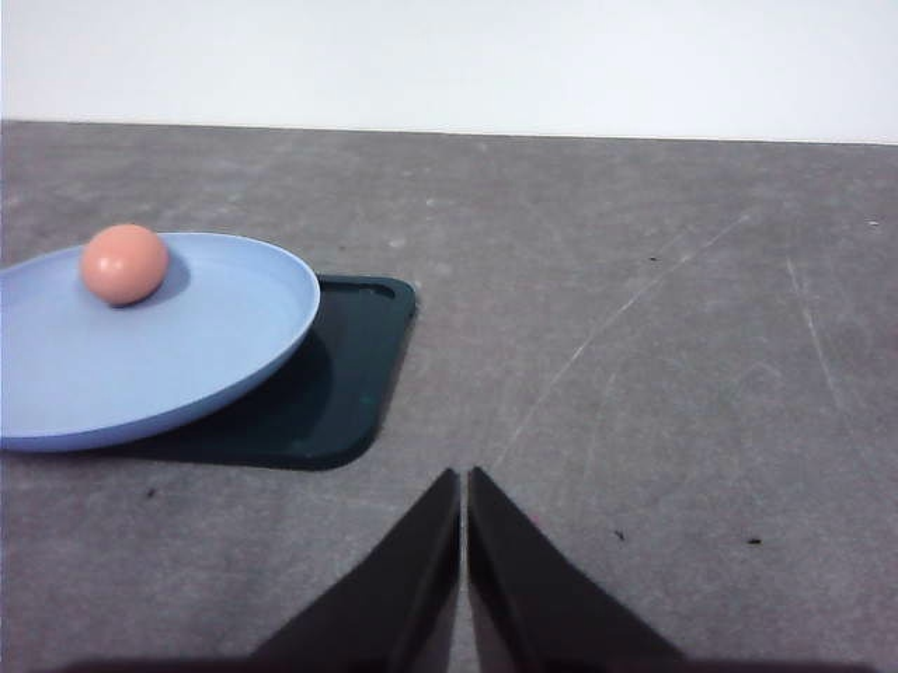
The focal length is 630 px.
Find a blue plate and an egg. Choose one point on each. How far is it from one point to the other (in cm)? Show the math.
Blue plate: pixel (98, 375), depth ≈ 32.7 cm
Egg: pixel (126, 258), depth ≈ 36.4 cm
Difference in the image plane ≈ 6.4 cm
Depth difference = 36.4 - 32.7 = 3.7 cm
Straight-line distance = √(difference in the image plane² + depth difference²) = √(6.4² + 3.7²) = 7.4 cm
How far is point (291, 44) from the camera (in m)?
0.664
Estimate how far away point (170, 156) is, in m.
0.629
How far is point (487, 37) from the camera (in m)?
0.647
